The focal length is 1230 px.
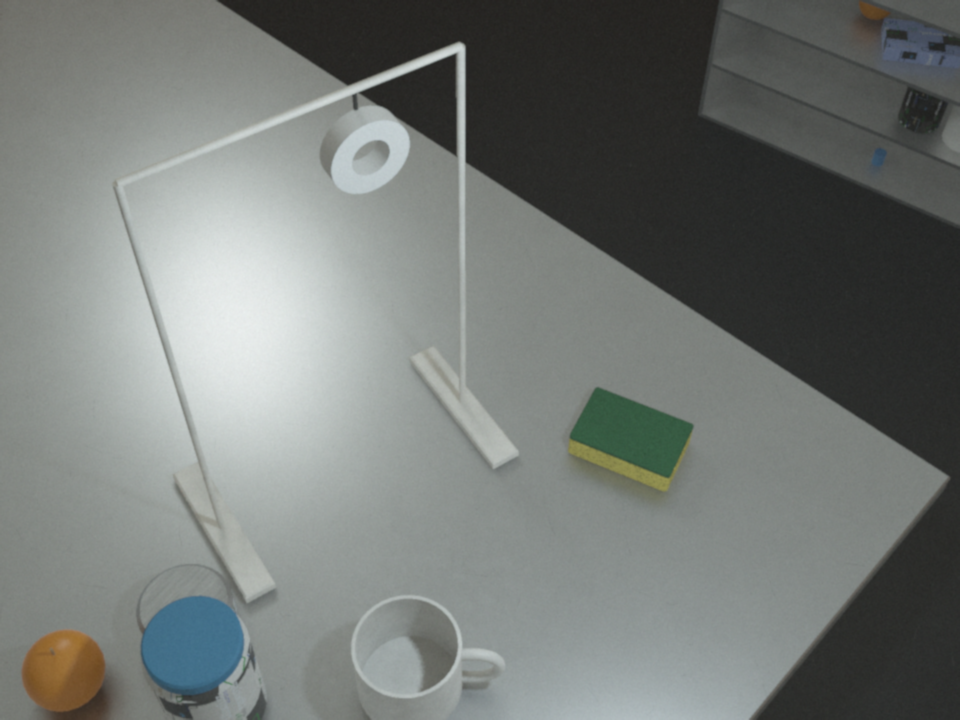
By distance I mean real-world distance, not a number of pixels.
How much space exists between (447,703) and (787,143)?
70.33 inches

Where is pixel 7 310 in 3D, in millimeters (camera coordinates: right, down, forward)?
(-515, -54, 1346)

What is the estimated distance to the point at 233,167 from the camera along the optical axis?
148.8 cm

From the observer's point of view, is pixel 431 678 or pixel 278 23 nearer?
pixel 431 678

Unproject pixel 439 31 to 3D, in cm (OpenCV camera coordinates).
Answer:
(-9.1, -73.5, 276.4)

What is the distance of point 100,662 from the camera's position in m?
1.053

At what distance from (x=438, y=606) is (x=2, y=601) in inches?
16.18

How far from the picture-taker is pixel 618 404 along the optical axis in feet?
4.056

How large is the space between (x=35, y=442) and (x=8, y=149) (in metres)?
0.449

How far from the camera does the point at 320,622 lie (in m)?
1.120

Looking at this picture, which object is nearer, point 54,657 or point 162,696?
point 162,696

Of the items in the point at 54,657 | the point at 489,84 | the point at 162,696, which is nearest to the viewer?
the point at 162,696

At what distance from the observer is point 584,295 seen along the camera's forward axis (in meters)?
1.366

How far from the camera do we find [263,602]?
1.132 m

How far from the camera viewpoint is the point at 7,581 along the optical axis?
1143 mm

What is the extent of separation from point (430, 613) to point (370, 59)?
1.867m

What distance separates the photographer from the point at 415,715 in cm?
102.6

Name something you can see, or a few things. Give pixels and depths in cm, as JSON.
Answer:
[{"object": "sponge", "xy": [630, 438], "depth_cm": 121.1}]
